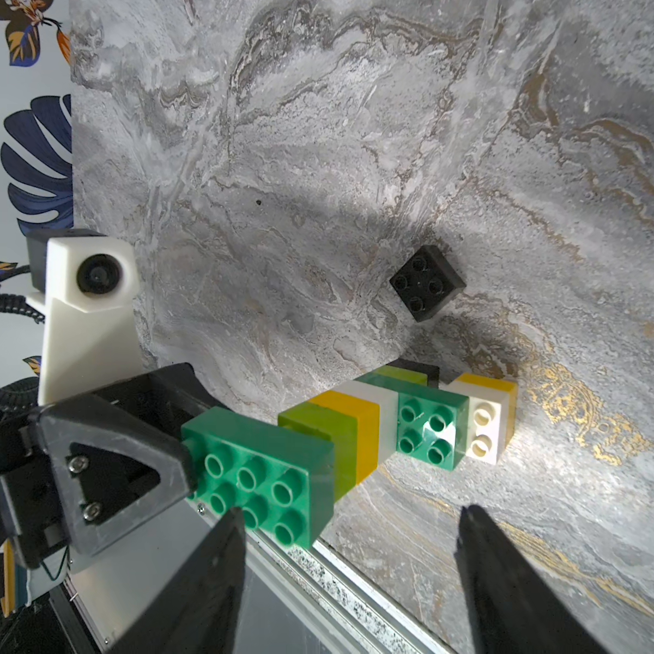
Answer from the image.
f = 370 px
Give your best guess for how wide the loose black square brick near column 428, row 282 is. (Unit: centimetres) It measures about 4 centimetres.
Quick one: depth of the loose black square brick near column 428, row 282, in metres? About 0.22 metres.
